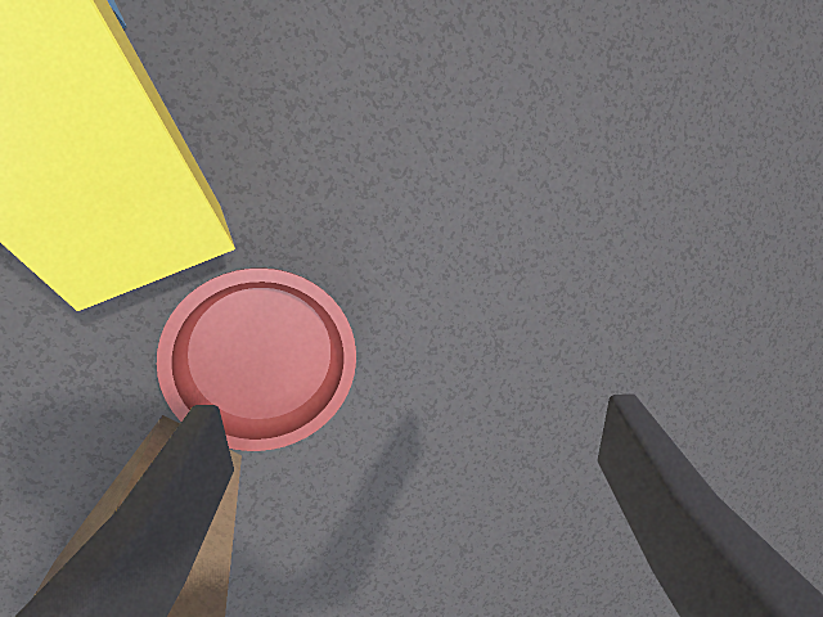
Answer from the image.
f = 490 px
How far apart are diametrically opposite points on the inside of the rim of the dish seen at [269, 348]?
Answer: 6 centimeters
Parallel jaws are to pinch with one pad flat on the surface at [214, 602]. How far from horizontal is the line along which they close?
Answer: 0°
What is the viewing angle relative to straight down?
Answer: 20°
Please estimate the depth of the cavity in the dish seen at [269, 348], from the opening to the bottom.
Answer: 1 centimeter
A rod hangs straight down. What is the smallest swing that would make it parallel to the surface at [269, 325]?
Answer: 90°
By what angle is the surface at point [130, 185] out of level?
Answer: 37°
